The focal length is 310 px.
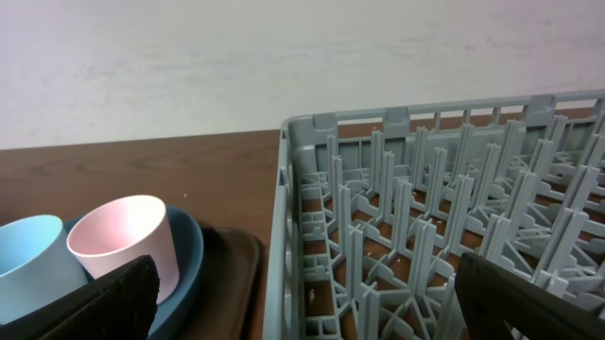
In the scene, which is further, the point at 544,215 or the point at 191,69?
the point at 191,69

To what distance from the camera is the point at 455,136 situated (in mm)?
399

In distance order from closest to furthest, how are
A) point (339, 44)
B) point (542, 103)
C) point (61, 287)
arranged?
point (61, 287) → point (542, 103) → point (339, 44)

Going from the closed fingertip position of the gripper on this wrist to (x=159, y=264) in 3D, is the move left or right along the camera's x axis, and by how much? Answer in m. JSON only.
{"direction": "left", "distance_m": 0.119}

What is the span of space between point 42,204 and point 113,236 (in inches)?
10.99

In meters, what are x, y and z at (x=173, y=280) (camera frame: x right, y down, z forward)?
(-0.117, 0.103, 0.283)

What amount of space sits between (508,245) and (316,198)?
0.693 ft

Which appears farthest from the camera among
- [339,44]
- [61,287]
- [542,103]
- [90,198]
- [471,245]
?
[339,44]

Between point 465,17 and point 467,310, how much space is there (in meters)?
0.565

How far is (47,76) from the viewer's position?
575 millimetres

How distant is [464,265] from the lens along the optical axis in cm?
9.1

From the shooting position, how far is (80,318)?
0.210 feet

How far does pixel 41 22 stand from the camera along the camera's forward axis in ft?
1.742

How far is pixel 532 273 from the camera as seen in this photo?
265mm

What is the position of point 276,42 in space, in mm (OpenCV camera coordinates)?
(-41, -220, 536)

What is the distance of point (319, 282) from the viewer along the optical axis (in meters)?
0.282

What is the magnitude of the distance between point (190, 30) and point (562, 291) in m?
0.597

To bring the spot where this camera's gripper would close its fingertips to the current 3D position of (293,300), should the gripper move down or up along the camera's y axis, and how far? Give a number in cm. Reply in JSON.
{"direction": "down", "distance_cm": 5.3}

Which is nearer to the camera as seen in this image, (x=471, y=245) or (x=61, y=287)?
(x=61, y=287)

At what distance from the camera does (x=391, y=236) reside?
1.070 feet

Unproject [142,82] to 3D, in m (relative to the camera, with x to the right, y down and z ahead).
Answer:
(-0.297, -0.163, 0.576)

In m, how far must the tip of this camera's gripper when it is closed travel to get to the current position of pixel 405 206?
0.209

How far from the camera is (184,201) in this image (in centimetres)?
42.9

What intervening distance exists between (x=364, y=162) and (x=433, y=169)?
10.5 centimetres

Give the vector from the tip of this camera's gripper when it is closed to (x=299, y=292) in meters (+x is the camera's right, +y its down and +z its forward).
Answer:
(0.000, 0.063, 0.147)

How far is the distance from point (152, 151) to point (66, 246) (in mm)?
356
